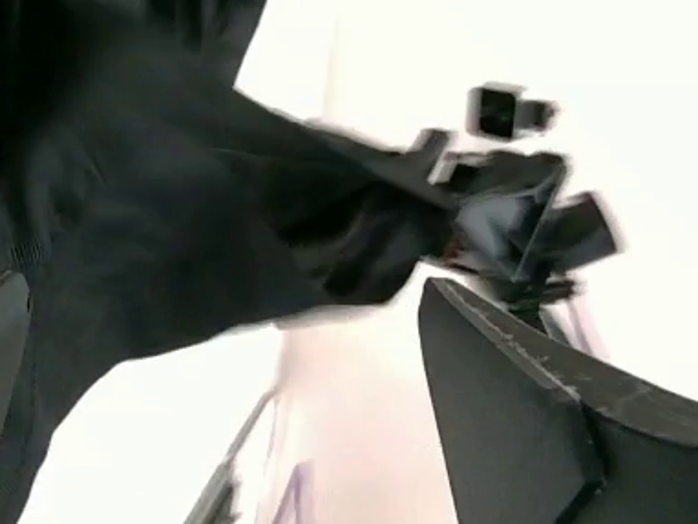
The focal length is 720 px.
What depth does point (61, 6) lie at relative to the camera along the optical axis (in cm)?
21.1

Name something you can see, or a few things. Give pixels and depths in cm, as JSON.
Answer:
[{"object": "clothing", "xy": [42, 130], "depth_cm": 20.8}]

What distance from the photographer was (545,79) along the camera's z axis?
2.707 ft

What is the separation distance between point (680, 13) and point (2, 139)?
78.4 cm

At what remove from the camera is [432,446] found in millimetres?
965

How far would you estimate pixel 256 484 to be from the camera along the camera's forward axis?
3.010ft

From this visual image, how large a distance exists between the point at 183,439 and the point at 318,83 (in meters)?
0.421

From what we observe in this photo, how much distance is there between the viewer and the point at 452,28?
82.1 cm

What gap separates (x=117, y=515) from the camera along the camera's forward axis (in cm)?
43.9

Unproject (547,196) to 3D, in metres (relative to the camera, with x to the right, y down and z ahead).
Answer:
(0.141, -0.048, 0.538)

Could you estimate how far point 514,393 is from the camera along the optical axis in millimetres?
100

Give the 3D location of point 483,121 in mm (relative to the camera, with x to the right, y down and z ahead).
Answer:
(111, -118, 613)

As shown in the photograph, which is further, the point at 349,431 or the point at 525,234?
the point at 349,431

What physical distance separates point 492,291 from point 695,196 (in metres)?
0.376

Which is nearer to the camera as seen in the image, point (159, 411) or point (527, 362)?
point (527, 362)

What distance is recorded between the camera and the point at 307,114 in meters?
0.766

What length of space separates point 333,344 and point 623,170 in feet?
1.305

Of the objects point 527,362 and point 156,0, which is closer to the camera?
point 527,362
